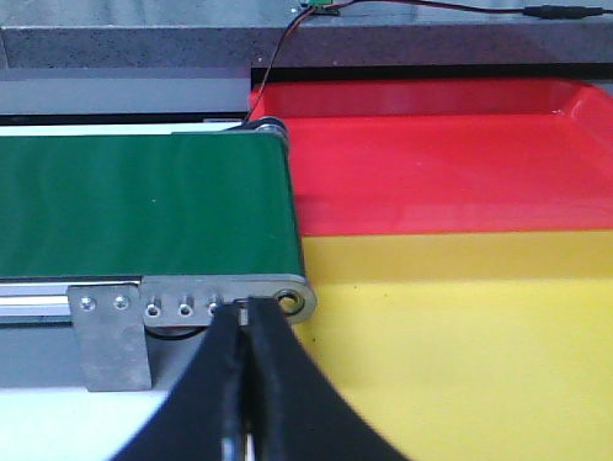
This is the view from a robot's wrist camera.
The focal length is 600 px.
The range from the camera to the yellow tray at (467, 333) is 34.1 cm.
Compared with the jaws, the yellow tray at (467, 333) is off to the right.
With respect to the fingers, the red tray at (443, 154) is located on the right.
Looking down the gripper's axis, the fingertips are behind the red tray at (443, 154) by 40.3 cm.
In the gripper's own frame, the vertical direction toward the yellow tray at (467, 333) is down.
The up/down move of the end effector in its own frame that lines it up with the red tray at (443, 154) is 9.0 cm down.
